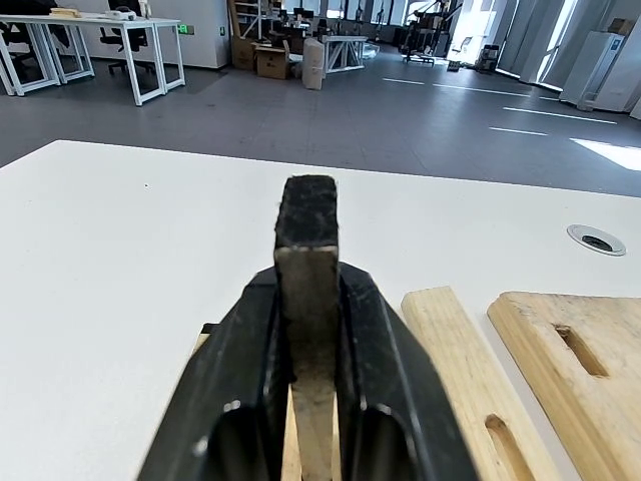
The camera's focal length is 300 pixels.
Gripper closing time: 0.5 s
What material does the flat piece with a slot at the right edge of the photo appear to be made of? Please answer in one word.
Wood
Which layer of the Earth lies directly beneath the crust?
The mantle lies directly beneath the Earth's crust.
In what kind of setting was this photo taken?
The photo was taken indoors, in a large room that resembles an office or workshop.
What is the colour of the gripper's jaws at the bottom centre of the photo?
The gripper's jaws are black.
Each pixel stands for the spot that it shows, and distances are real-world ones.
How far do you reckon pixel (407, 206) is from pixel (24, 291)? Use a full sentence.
The direct distance between pixel (407, 206) and pixel (24, 291) works out to 0.344 m.
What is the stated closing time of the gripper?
The stated closing time of the gripper is 0.5 s.
